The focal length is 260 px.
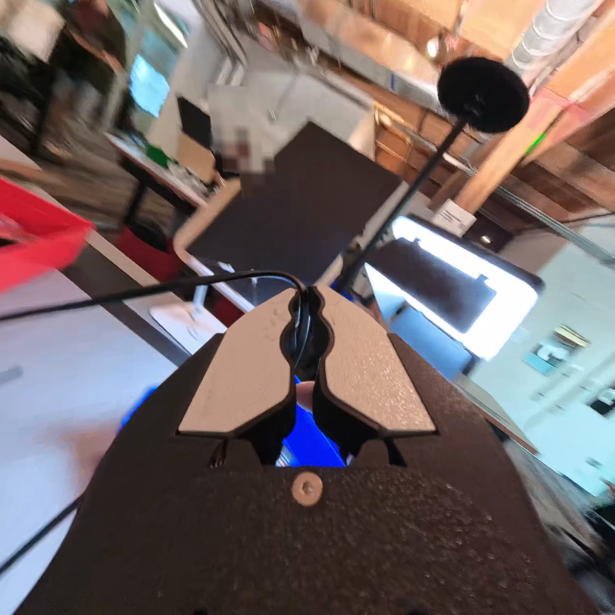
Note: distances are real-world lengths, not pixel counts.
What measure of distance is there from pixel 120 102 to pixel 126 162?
4067 mm

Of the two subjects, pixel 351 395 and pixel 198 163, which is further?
pixel 198 163

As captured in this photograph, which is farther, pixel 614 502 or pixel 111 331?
pixel 614 502

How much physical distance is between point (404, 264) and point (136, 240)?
6.941ft

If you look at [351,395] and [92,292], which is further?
[92,292]

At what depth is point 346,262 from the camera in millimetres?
1526

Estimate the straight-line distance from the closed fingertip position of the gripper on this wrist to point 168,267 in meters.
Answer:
2.21

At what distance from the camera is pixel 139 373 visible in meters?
0.45

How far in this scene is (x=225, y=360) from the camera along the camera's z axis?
8.3 centimetres

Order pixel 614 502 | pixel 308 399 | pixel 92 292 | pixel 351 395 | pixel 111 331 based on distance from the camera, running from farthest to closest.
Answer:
1. pixel 614 502
2. pixel 92 292
3. pixel 111 331
4. pixel 308 399
5. pixel 351 395

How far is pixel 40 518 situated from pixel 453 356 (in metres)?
0.64

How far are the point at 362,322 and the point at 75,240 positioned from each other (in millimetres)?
672

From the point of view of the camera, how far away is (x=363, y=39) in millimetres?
2556

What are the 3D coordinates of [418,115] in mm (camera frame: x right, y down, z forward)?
(1702, -2953, 3968)

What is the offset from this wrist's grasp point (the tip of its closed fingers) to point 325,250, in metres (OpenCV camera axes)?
(0.041, -0.116, 0.420)

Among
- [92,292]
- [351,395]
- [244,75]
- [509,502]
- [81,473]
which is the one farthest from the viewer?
[244,75]

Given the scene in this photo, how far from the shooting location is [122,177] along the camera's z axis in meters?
3.78

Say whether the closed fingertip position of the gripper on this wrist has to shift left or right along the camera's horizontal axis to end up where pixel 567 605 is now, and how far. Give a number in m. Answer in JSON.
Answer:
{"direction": "right", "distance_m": 0.040}

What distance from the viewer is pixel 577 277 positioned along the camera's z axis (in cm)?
381.7

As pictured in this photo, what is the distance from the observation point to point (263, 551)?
0.04 meters

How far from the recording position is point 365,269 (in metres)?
0.41

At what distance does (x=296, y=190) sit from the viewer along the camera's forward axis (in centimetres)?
59.5

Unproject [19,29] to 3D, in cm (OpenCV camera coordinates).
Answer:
(-199.5, -192.6, 178.6)

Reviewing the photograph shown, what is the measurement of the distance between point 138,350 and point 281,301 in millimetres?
492

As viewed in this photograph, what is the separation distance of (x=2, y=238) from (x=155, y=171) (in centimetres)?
171.5

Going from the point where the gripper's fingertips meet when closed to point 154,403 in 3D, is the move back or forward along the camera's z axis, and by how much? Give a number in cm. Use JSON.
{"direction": "back", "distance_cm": 7.4}

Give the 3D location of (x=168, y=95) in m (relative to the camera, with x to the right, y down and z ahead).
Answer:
(-2.279, -3.475, 4.225)
